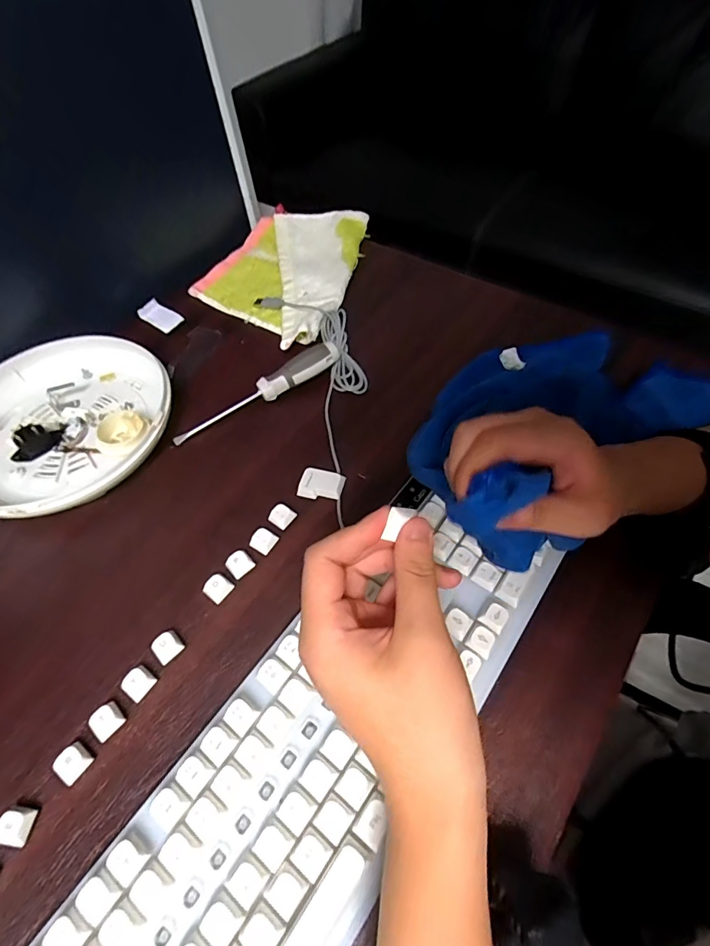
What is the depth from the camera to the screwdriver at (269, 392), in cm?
43.7
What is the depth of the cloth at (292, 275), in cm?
55.4
